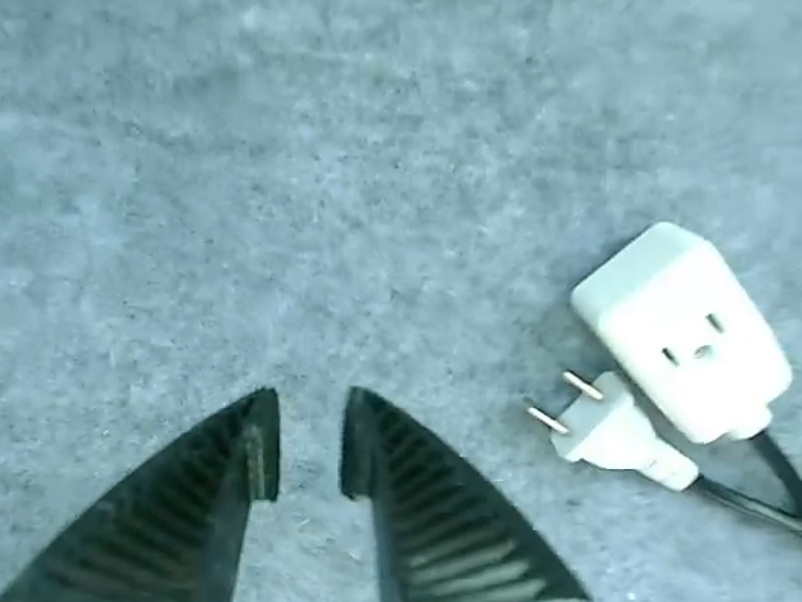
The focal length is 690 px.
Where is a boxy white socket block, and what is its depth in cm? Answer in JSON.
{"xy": [668, 307], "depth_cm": 15.6}
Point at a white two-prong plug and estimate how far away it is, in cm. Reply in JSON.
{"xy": [604, 430], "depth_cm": 17.5}
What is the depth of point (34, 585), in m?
0.080
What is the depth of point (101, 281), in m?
0.173
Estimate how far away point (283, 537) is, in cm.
19.8
